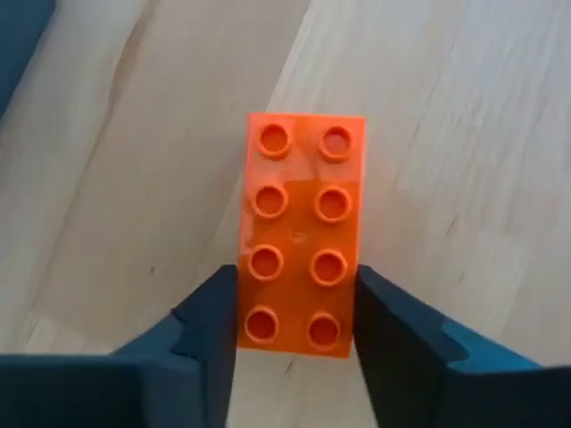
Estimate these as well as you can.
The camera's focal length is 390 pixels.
[INFO] the orange eight-stud block at (303,232) z distance from camera (cm): 10.1
[INFO] the point at (267,345) depth value (cm): 9.7
[INFO] the orange eight-stud block at (303,232)–the point at (372,228) distance (cm): 3.3
[INFO] the point at (372,228) depth (cm): 12.5
[INFO] sensor-to-point at (138,115) distance (cm): 12.4
[INFO] depth to the point at (438,291) (cm): 12.4
[INFO] the point at (22,285) depth estimate (cm): 12.1
